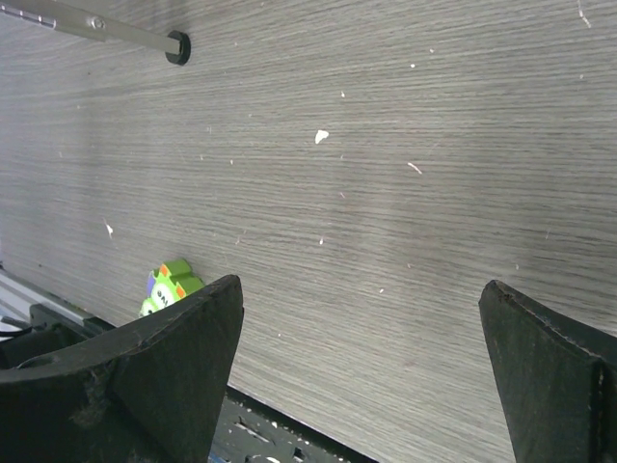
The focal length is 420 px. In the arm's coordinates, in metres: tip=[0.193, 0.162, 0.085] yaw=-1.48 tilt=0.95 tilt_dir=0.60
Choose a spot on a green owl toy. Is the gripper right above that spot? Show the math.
Green owl toy: at (174, 284)
Where the gripper would land: (446, 262)
Gap right in the image ≈ -0.216 m
Gap up in the image ≈ -0.032 m
Image right, in the arm's axes = (cos(yaw), sin(yaw)) = (cos(-1.48), sin(-1.48)) = (0.091, -0.996)
Image up, in the arm's axes = (-sin(yaw), cos(yaw)) = (0.996, 0.091)
Move = gap right · image right + gap up · image up = -0.216 · (0.091, -0.996) + (-0.032) · (0.996, 0.091) = (-0.052, 0.212) m
New position = tip + move = (0.193, 0.162) + (-0.052, 0.212) = (0.141, 0.374) m
Length of the move = √((-0.052)² + 0.212²) = 0.218 m
Lined up (within 0.02 m)? 0.218 ≥ 0.02, so no
